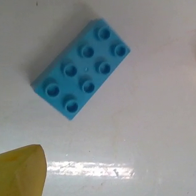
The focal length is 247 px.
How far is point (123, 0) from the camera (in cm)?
18.8
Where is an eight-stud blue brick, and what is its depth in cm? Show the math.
Pixel: (80, 69)
Opposite edges: (49, 104), (114, 32)
Span in the image = sqrt((114 - 49)^2 + (104 - 32)^2) = 97 px
Actual span: about 6.3 cm
Distance = focal length * actual span / span in the image = 247 * 6.3 / 97 = 16.0 cm
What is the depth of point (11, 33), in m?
0.16
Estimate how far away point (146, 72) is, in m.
0.20
